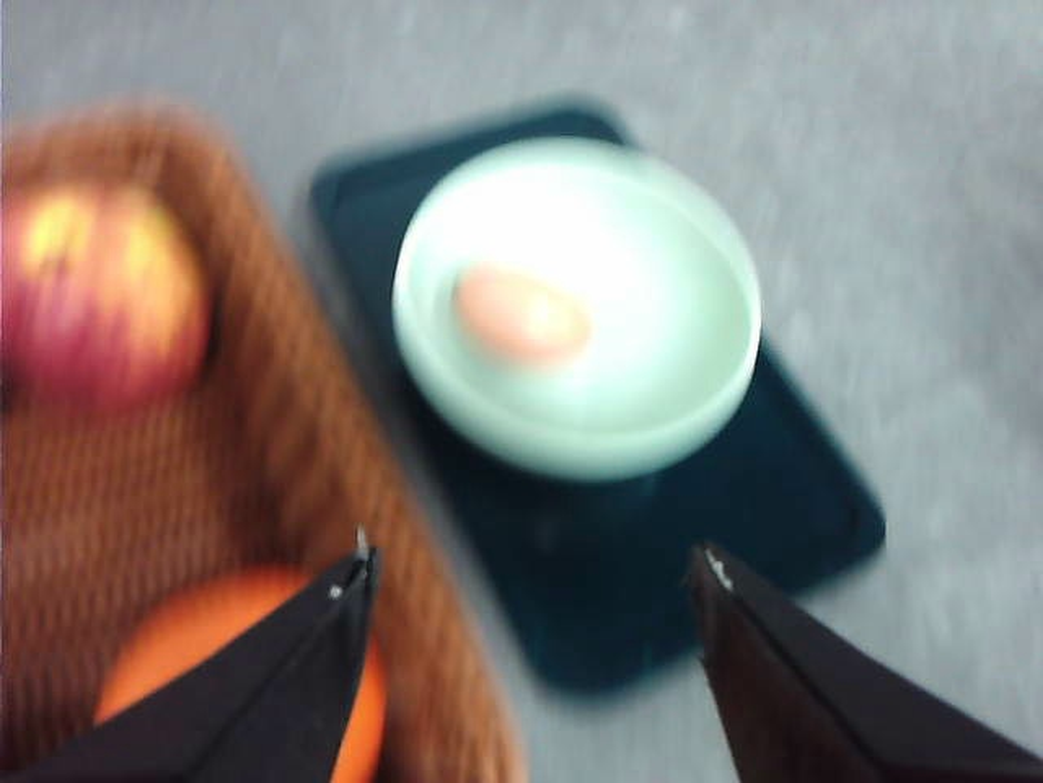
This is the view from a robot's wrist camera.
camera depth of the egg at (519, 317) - 323 millimeters
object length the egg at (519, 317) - 62 millimeters
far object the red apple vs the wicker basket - the wicker basket
